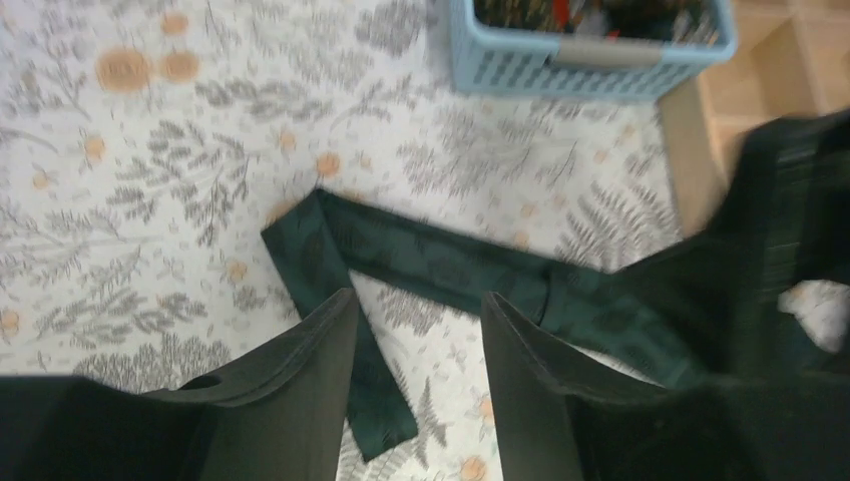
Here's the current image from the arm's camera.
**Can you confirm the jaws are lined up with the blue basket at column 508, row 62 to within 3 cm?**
no

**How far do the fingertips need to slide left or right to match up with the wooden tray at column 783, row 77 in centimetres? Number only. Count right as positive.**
33.1

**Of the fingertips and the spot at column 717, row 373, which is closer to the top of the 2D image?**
the fingertips

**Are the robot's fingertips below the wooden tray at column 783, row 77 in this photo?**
yes

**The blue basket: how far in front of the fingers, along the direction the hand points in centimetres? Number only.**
23.1

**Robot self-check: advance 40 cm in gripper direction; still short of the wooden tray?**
no

